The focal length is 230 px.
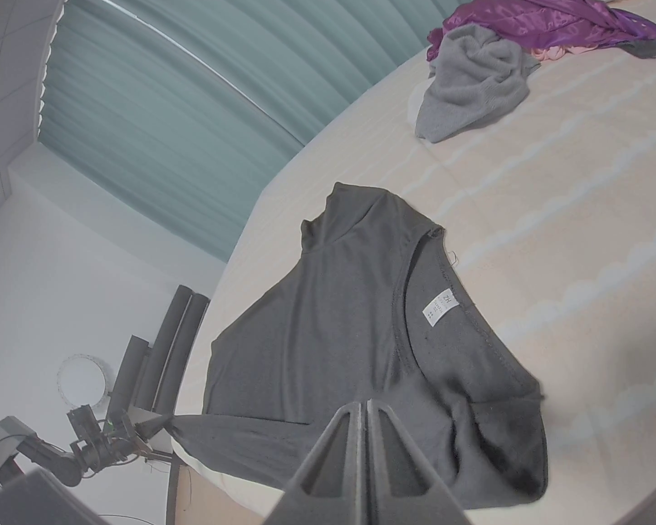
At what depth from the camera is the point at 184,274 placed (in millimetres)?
2292

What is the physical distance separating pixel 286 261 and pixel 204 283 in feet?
7.51

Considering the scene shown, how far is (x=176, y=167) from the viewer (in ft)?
5.76

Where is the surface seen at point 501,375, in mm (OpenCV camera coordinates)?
(109, 71, 114)

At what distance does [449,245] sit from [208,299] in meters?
2.58

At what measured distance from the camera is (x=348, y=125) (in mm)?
815

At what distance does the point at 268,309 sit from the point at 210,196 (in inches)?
75.13

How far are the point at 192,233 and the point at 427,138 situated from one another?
2.56m

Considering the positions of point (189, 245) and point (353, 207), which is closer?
point (353, 207)

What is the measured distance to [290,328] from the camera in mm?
328

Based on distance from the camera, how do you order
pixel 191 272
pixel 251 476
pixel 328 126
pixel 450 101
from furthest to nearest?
pixel 191 272 > pixel 328 126 > pixel 450 101 > pixel 251 476

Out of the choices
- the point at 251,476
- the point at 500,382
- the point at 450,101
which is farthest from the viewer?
the point at 450,101

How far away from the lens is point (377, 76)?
3.861 feet

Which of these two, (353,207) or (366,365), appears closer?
(366,365)

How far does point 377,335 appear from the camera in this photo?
212mm

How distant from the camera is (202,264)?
2.46m

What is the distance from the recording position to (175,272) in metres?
2.23

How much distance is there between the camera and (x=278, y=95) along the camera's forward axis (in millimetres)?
1323

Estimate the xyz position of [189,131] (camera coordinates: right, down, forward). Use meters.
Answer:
(-1.040, -0.977, 1.524)

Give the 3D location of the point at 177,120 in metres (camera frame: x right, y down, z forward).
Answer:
(-1.127, -1.046, 1.459)

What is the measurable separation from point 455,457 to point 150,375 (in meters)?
2.40

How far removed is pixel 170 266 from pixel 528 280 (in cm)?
273.9

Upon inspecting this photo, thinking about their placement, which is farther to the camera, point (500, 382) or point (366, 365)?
point (366, 365)
